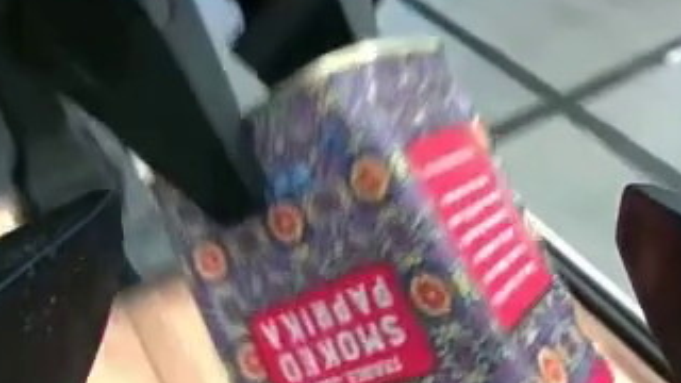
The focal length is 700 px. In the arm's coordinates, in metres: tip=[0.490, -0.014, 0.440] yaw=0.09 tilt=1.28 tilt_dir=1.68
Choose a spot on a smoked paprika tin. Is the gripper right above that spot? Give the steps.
Smoked paprika tin: pixel (418, 369)
Spot straight below the gripper: (391, 293)
Error right in the image ~ 0.004 m
Error up in the image ~ -0.007 m
Image right, in the arm's axes = (cos(yaw), sin(yaw)) = (cos(0.09), sin(0.09)) = (0.996, 0.090)
Image up, in the arm's axes = (-sin(yaw), cos(yaw)) = (-0.090, 0.996)
Move = error right * image right + error up * image up = 0.004 * (0.996, 0.090) + (-0.007) * (-0.090, 0.996) = (0.005, -0.007) m
New position = tip + move = (0.490, -0.014) + (0.005, -0.007) = (0.495, -0.021) m
Distance to move = sqrt(0.005**2 + (-0.007)**2) = 0.009 m
Lined up (within 0.02 m)? 0.009 < 0.02, so yes
